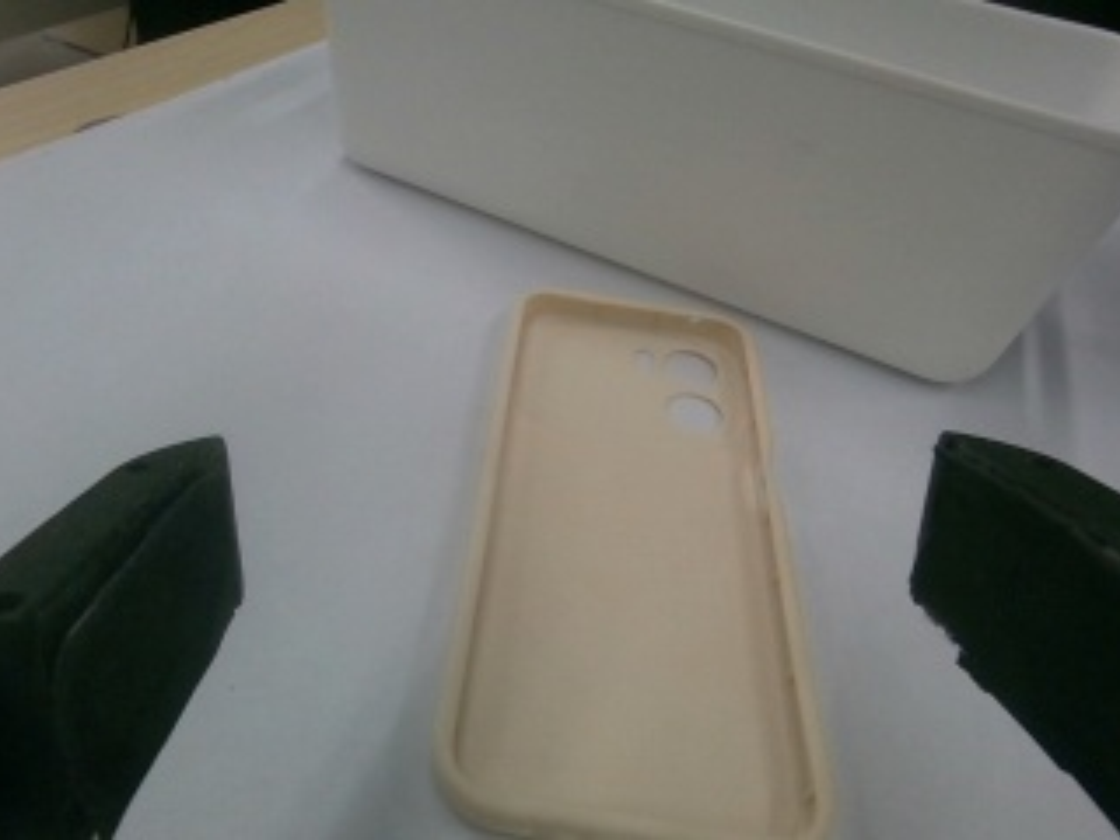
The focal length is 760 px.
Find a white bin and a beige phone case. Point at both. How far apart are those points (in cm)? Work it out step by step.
White bin: pixel (789, 148), depth ≈ 22.8 cm
Beige phone case: pixel (635, 579), depth ≈ 19.2 cm
Offset across the image ≈ 13.3 cm
Depth offset = 22.8 - 19.2 = 3.6 cm
Distance = √(offset across the image² + depth offset²) = √(13.3² + 3.6²) = 13.8 cm
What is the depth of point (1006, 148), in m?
0.201
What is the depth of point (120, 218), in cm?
27.2
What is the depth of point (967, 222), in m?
0.218
